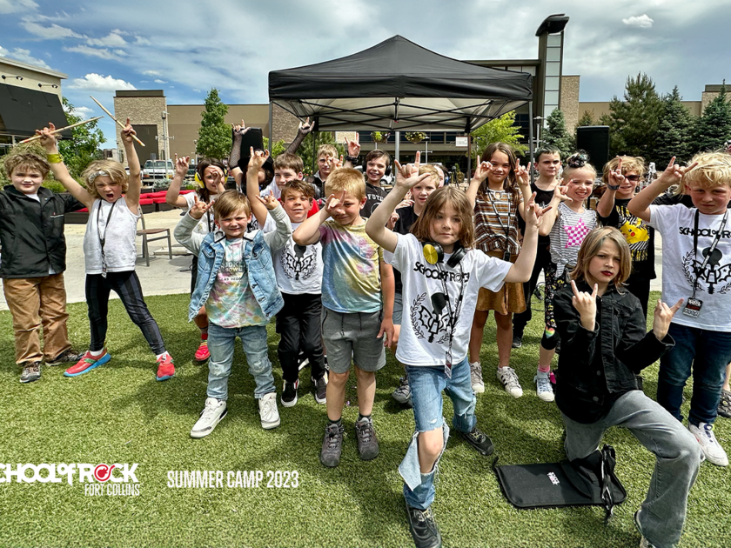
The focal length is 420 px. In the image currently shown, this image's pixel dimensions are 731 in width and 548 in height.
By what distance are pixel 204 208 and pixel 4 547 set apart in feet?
6.95

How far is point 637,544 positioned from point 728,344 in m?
1.32

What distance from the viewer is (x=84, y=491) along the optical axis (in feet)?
7.76

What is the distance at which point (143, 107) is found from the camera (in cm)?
6385

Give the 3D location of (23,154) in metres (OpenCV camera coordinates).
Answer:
(-3.00, -1.05, 3.70)

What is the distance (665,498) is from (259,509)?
194 cm

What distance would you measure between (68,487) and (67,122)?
33.2m

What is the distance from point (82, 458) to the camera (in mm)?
2609

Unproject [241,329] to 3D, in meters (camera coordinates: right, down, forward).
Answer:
(-0.90, 0.40, 3.04)

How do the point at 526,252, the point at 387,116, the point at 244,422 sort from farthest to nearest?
the point at 387,116
the point at 244,422
the point at 526,252

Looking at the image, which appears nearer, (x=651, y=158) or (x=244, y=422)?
(x=244, y=422)

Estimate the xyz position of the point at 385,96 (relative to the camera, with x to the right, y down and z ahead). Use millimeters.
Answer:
(240, -2088, 4921)

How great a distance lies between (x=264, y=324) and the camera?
10.1ft

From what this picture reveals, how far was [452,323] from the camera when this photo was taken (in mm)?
2184

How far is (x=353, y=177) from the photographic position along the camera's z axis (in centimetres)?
252

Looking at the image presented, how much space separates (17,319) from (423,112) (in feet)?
22.8

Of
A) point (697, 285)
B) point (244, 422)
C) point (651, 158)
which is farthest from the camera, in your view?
point (651, 158)

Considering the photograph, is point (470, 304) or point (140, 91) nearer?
point (470, 304)

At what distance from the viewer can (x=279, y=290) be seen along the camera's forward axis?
122 inches

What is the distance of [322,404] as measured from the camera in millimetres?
3320

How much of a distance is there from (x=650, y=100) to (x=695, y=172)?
42.2m

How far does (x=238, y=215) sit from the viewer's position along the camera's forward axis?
2.93 m

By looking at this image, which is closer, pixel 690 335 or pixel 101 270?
pixel 690 335
